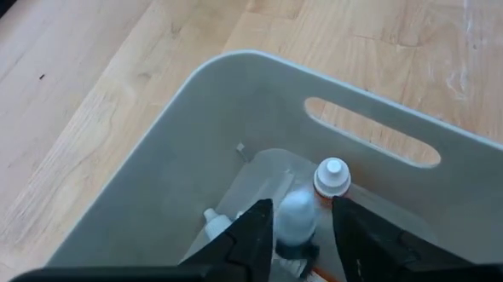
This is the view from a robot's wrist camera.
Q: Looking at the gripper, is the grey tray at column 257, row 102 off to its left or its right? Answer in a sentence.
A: For alignment with the grey tray at column 257, row 102, the direction of travel is left.
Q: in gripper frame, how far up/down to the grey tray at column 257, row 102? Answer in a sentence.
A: The up/down move of the end effector in its own frame that lines it up with the grey tray at column 257, row 102 is 3.4 cm up.
